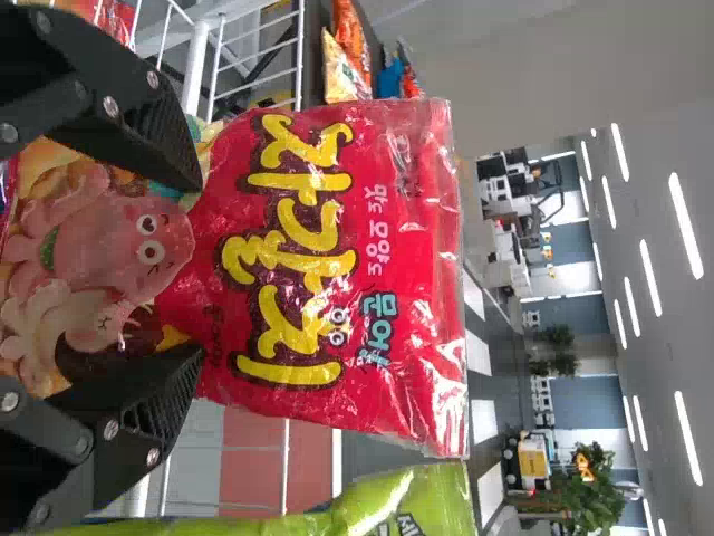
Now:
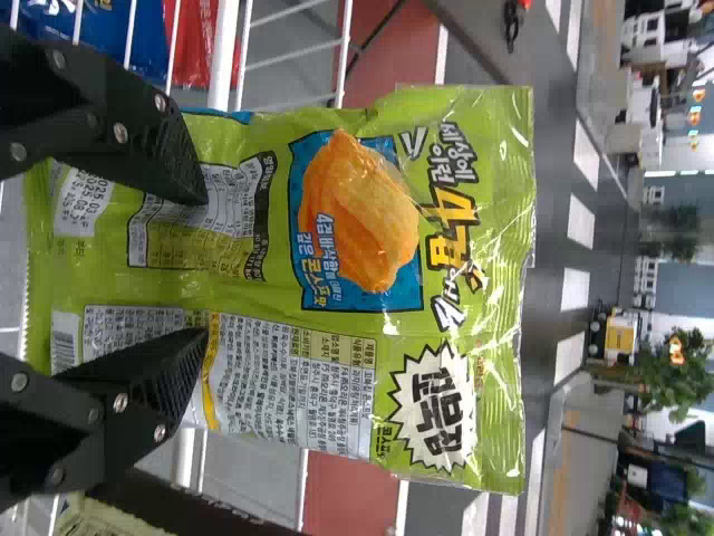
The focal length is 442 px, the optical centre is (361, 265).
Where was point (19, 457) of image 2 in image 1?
on the gripper
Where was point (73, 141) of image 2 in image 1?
on the gripper
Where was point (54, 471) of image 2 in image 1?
on the gripper
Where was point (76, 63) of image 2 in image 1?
on the gripper
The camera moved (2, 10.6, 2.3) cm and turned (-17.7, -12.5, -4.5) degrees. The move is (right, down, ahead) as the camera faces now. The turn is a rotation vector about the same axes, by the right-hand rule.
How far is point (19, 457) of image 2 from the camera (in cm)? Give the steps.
Same point in image 1: it moves with the camera, so can't triangulate
Estimated depth ≈ 10.3 cm
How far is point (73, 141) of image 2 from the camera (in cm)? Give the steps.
Same point in image 1: it moves with the camera, so can't triangulate
Estimated depth ≈ 10.9 cm
